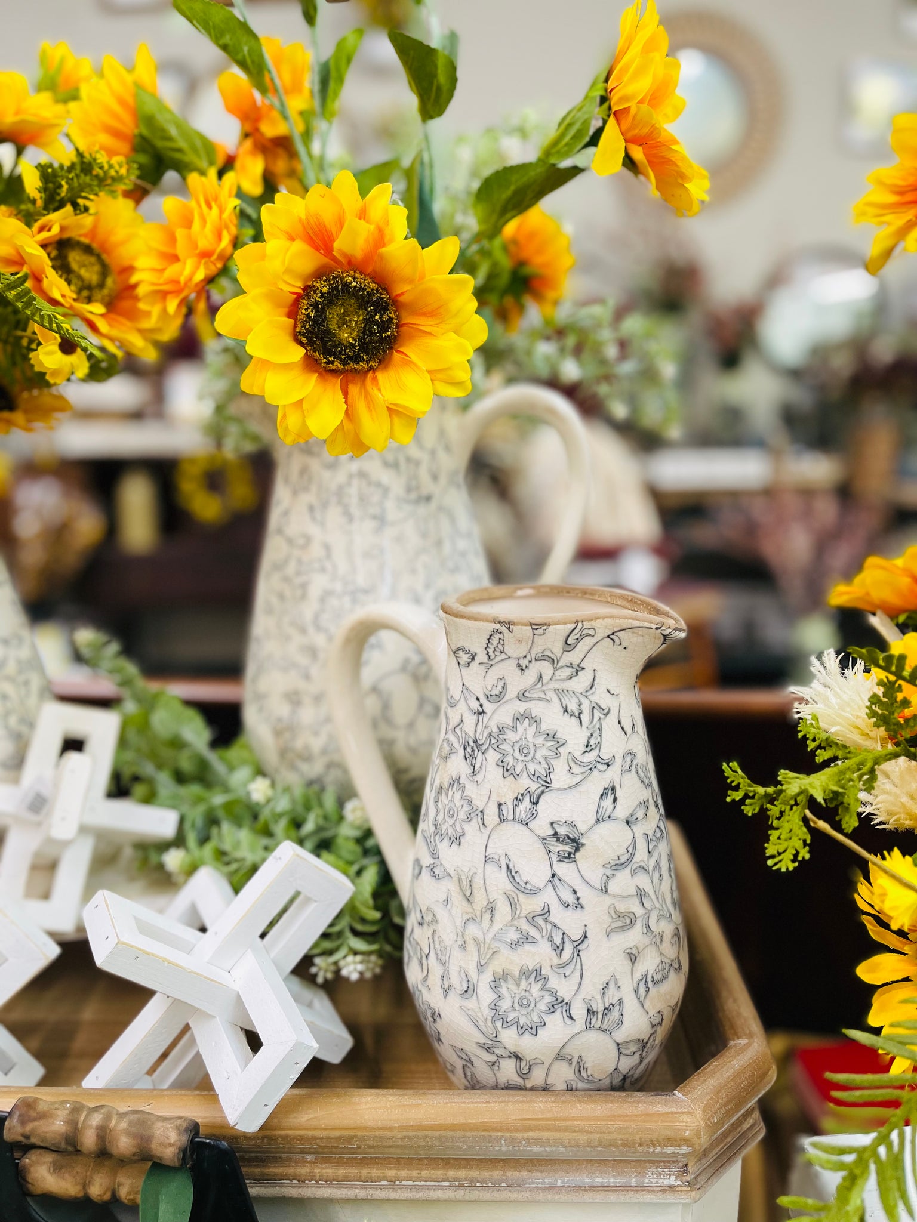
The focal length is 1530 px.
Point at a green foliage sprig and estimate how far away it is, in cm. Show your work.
Position in the image: (243, 810)
Edges: (74, 639), (400, 950)
Size in the image = sqrt((400 - 74)^2 + (950 - 639)^2) = 451 px
Real size: about 22.2 cm
Depth = focal length * real size / size in the image = 1530 * 22.2 / 451 = 75.3 cm
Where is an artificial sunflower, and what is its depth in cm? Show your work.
Position in the image: (351, 318)
Edges: (295, 196), (402, 443)
Size in the image = sqrt((402 - 295)^2 + (443 - 196)^2) = 269 px
Real size: about 10.5 cm
Depth = focal length * real size / size in the image = 1530 * 10.5 / 269 = 59.7 cm
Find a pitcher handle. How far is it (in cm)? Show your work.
Position in the image: (361, 725)
Edges: (378, 602), (405, 903)
Size in the image = sqrt((405 - 378)^2 + (903 - 602)^2) = 302 px
Real size: about 12.9 cm
Depth = focal length * real size / size in the image = 1530 * 12.9 / 302 = 65.4 cm
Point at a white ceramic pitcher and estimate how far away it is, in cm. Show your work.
Position in the image: (529, 835)
Edges: (500, 589), (563, 1088)
Size in the image = sqrt((563 - 500)^2 + (1088 - 589)^2) = 503 px
Real size: about 19.4 cm
Depth = focal length * real size / size in the image = 1530 * 19.4 / 503 = 59.0 cm
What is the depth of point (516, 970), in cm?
58.4
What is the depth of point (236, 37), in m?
0.645
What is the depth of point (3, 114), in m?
0.679
